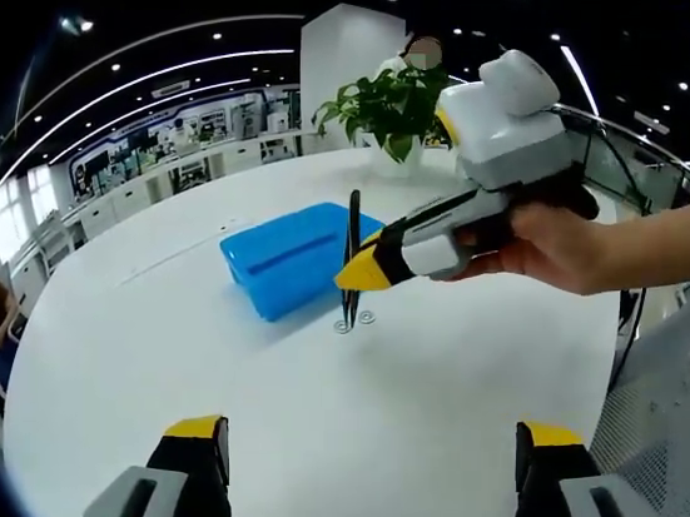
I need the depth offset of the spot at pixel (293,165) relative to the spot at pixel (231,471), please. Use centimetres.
Depth difference is 77.5 centimeters.
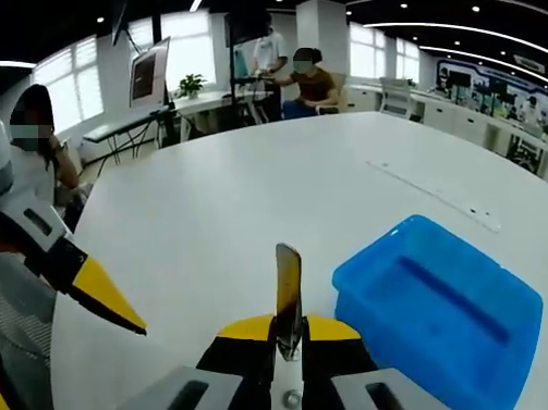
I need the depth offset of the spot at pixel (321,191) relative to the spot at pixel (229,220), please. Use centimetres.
Depth difference is 4.7 centimeters.
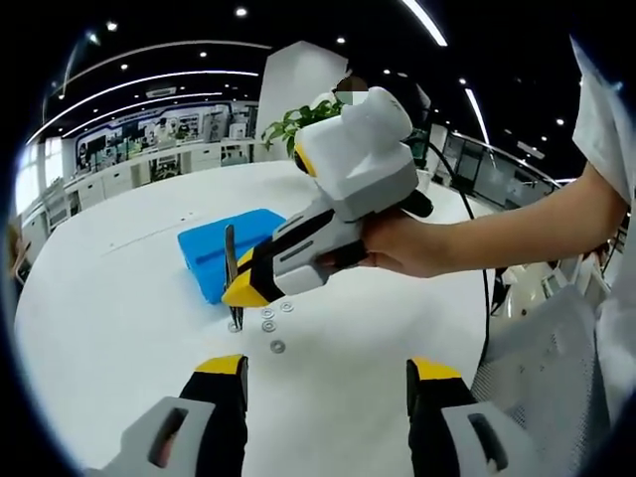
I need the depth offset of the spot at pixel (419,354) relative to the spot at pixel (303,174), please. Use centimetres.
Depth difference is -62.5 centimeters.
